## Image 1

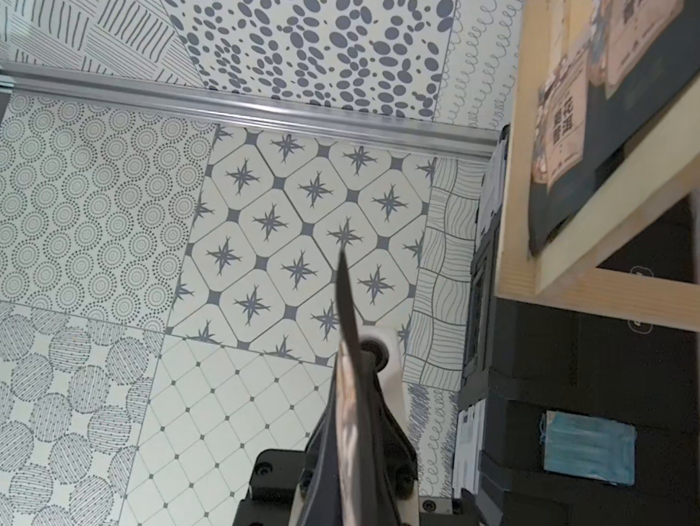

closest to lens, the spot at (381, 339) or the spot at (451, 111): spot at (381, 339)
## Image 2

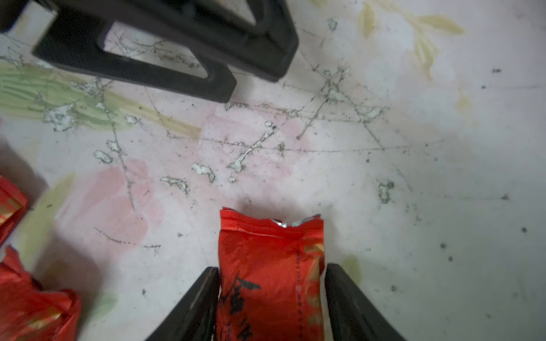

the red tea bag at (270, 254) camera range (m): 0.086
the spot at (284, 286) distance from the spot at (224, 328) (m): 0.029
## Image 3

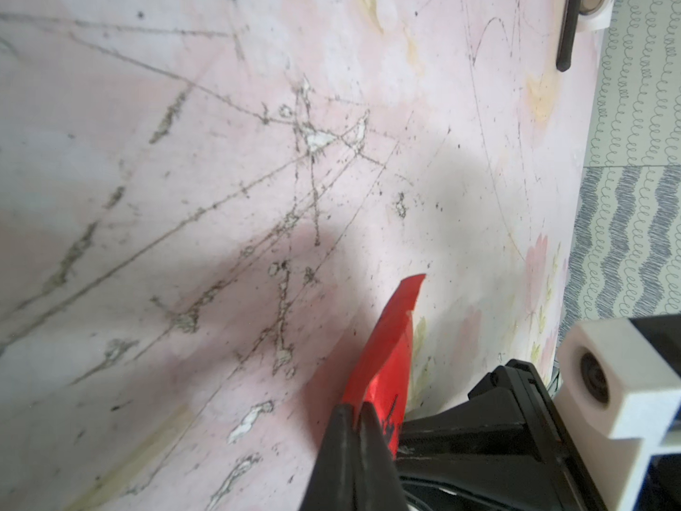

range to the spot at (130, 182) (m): 0.079
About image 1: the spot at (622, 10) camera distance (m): 0.167
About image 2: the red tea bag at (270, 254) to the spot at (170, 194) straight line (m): 0.076
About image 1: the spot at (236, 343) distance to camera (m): 0.671
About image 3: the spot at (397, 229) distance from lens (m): 0.163
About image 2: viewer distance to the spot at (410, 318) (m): 0.098
